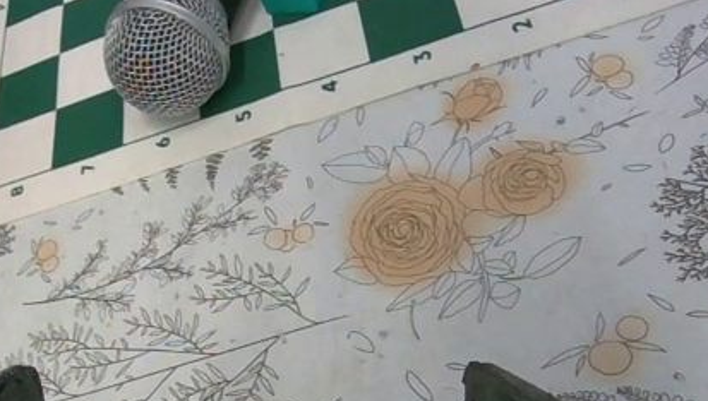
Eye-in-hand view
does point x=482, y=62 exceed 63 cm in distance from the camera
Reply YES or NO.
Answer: NO
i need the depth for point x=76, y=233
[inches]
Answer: Approximately 11.9 in
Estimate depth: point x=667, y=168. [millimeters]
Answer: Approximately 250 mm
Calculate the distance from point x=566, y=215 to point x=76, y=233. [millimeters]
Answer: Approximately 193 mm
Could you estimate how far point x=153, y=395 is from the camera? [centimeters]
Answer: Approximately 25.3 cm
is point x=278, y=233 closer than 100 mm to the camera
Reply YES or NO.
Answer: NO
